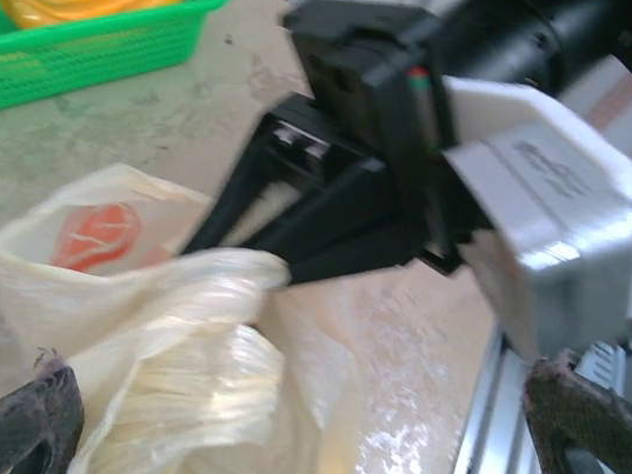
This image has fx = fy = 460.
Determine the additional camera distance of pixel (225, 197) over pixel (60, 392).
8.0 cm
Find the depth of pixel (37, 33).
36.6 cm
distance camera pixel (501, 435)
39.1 cm
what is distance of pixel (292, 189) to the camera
16.8 cm
